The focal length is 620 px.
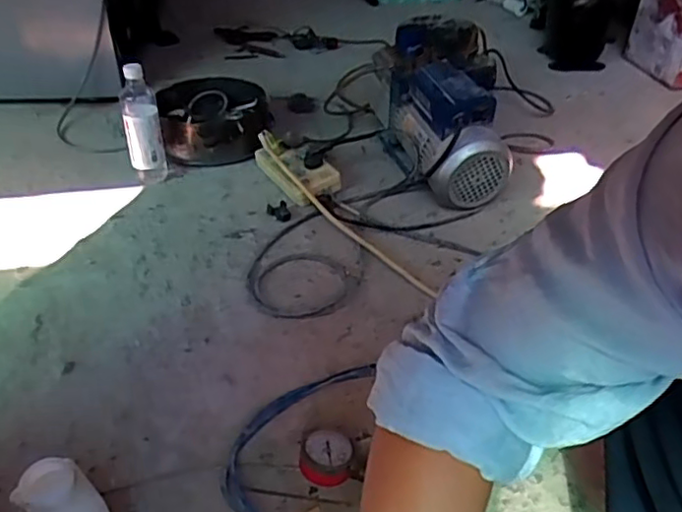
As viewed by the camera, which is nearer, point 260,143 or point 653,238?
point 653,238

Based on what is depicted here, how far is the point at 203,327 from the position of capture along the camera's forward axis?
893mm

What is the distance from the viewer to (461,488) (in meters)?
0.365

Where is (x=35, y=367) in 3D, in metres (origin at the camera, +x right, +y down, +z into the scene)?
(-0.405, 0.148, 0.819)

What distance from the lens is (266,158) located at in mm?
1173

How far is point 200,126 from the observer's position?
1.142m

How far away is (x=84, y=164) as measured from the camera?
123.0cm

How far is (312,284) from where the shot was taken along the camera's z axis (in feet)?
3.156

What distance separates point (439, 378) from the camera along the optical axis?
0.362 metres

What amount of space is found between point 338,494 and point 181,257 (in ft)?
1.601

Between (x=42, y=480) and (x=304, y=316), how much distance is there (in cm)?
43.8

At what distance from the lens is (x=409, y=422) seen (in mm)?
361

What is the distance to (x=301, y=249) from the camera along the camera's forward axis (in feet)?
3.378

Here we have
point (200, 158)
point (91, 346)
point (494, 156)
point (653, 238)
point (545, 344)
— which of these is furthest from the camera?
point (200, 158)

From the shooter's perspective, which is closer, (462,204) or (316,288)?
(316,288)

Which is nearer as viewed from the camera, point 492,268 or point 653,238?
point 653,238

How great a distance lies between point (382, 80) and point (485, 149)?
0.864 ft

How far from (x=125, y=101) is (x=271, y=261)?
1.265ft

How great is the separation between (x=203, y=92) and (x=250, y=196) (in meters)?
0.311

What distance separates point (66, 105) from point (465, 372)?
1331mm

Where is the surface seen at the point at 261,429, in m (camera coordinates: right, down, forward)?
(-0.095, 0.207, 0.737)

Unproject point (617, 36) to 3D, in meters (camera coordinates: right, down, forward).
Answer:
(0.742, -0.588, 1.669)

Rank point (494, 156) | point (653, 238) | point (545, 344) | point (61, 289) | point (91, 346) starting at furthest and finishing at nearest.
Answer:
1. point (494, 156)
2. point (61, 289)
3. point (91, 346)
4. point (545, 344)
5. point (653, 238)
